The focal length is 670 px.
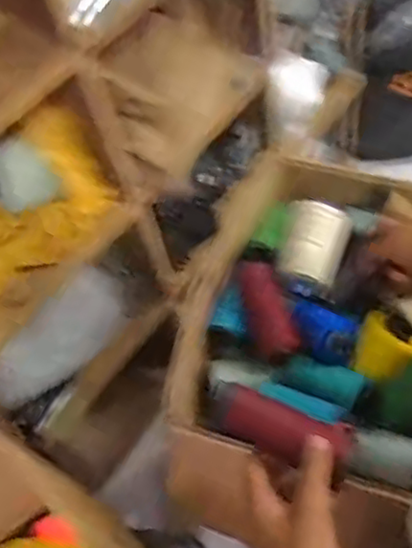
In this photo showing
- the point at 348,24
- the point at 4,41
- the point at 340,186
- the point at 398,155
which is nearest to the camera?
the point at 4,41

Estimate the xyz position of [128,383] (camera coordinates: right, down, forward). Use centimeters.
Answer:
(-16.0, 22.6, 147.3)

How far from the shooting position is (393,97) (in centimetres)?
160.2

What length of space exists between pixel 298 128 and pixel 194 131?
0.310m

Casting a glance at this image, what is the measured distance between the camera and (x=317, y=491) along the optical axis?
494 mm

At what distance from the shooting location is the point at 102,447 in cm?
148.0

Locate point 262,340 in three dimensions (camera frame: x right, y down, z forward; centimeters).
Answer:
(6.5, 7.4, 76.9)

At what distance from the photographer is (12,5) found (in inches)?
29.70

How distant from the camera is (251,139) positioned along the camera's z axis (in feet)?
4.206

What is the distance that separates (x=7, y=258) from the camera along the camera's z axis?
0.930 meters

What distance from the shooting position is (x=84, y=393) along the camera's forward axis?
4.160ft

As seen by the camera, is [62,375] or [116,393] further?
[116,393]

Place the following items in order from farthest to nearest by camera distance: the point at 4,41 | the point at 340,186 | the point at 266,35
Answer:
the point at 266,35, the point at 340,186, the point at 4,41

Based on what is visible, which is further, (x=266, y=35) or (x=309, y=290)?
(x=266, y=35)

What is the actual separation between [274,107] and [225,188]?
200 mm

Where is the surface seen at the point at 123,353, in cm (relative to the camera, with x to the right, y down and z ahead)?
(-14.8, 14.0, 126.0)

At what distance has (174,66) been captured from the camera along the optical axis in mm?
960

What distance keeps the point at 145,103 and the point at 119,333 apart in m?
0.475

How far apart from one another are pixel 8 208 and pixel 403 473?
0.567 metres

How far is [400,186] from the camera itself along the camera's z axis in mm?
810

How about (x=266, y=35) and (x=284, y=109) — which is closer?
(x=266, y=35)

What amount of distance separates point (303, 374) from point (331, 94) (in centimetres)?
82.8

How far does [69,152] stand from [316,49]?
0.736 metres
